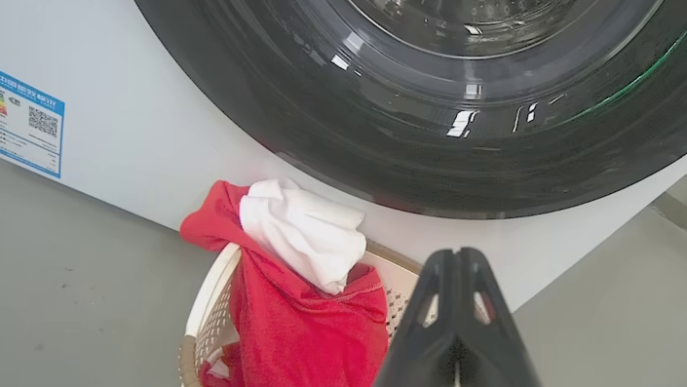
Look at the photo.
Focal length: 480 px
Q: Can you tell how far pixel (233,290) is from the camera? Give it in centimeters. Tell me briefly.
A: Roughly 50.4 centimeters from the viewpoint.
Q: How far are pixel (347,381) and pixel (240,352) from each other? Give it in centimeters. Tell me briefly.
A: 11.1 centimeters
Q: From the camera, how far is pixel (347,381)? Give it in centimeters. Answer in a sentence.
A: It's about 48.5 centimeters away.
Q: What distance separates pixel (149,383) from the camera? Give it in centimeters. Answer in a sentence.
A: The camera is 48.3 centimeters from pixel (149,383).
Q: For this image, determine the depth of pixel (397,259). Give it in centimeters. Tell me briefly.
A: Looks like 55.0 centimeters.
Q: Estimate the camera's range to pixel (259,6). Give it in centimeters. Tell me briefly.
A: Roughly 40.4 centimeters.
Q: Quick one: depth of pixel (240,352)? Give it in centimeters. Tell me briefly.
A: 50.3 centimeters, roughly.
